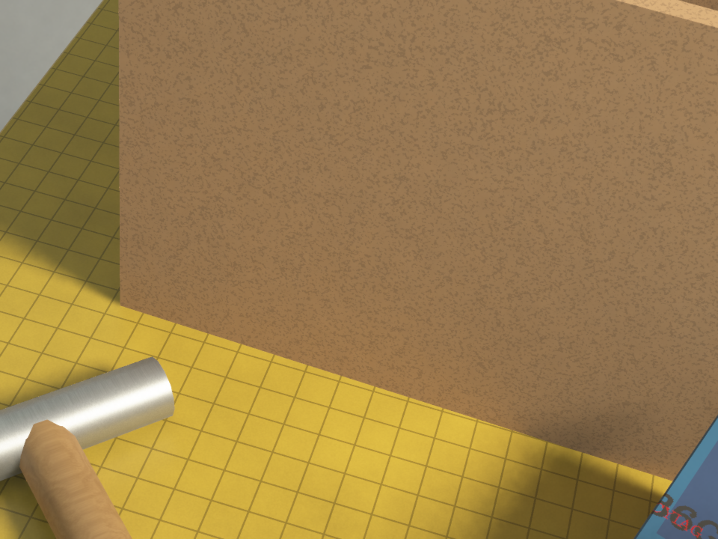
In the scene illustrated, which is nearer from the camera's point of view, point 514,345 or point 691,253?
point 691,253

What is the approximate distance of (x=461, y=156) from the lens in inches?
19.23

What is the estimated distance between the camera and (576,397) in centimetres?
55.4

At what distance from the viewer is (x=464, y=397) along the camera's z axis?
0.575 metres

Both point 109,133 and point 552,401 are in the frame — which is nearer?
point 552,401

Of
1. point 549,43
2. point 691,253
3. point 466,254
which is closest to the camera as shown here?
point 549,43

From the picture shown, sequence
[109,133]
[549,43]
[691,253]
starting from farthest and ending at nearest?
[109,133] → [691,253] → [549,43]

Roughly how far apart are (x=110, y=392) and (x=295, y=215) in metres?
0.104

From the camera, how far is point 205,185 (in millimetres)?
537

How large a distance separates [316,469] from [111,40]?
12.41 inches

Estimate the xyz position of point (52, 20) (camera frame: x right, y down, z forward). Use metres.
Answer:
(-0.446, -0.362, 1.907)

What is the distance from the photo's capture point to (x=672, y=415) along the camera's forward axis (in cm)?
54.4

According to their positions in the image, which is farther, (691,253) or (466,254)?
(466,254)

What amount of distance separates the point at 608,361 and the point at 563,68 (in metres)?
0.140

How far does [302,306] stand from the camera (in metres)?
0.567

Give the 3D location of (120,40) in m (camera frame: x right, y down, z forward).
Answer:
(-0.091, -0.087, 0.500)

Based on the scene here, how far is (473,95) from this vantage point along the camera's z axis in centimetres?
46.9

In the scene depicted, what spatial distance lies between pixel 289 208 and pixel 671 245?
15.2 cm

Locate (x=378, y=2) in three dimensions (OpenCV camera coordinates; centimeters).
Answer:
(0.7, -9.3, 45.5)

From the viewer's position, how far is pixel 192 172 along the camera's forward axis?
534 millimetres

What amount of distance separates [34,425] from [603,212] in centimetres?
23.6

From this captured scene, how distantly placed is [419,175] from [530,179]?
0.043 metres

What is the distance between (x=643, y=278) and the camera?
1.643 feet
